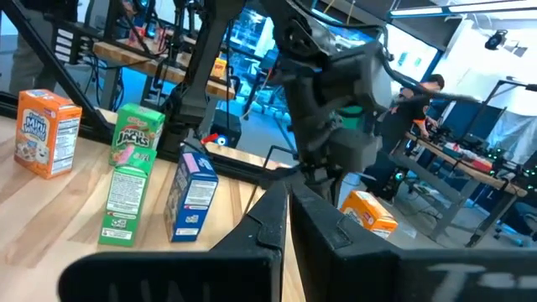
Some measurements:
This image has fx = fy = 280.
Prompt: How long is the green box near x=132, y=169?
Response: about 5.3 in

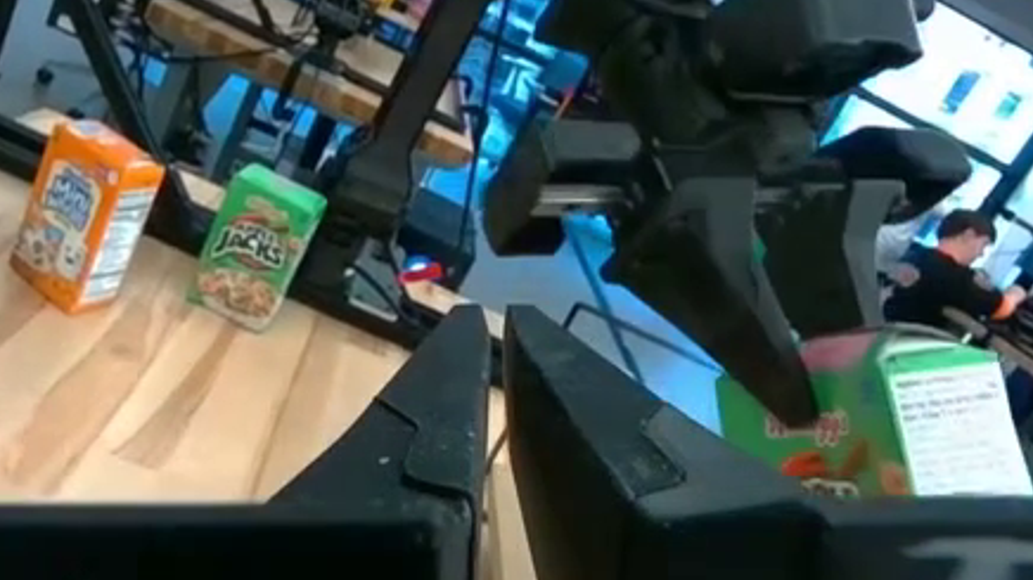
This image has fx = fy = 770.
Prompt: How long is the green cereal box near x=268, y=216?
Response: about 5.0 in

